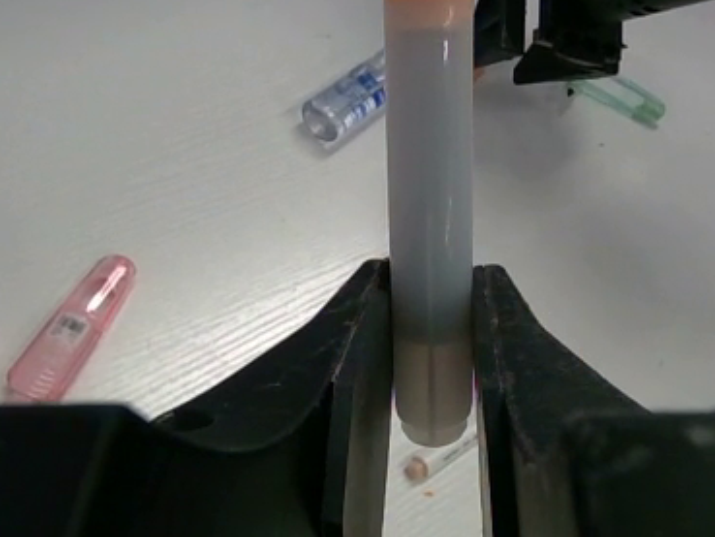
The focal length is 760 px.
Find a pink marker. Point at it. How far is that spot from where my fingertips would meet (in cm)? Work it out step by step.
Where the fingertips would meet: pixel (434, 278), depth ≈ 14.9 cm
Pink marker: pixel (47, 367), depth ≈ 36.5 cm
Forward = object depth − fingertip depth = 36.5 − 14.9 = 21.6 cm
Right of the fingertips ≈ -19.7 cm
Down from the fingertips ≈ 6.7 cm
Distance = √(forward² + right² + down²) = √(21.6² + (-19.7)² + 6.7²) = 30.0 cm
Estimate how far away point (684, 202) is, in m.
0.596
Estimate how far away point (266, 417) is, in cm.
7.5
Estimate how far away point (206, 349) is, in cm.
40.9
